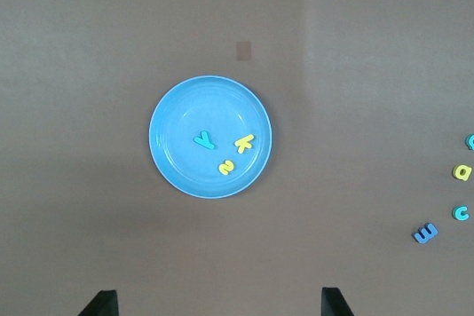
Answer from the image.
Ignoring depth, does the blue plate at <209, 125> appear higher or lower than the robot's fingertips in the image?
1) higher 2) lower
1
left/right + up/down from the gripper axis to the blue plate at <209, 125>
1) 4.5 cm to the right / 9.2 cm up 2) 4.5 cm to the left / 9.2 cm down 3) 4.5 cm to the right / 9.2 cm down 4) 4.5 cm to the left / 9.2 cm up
4
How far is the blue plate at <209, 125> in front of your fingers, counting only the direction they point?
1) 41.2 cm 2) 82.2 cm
1
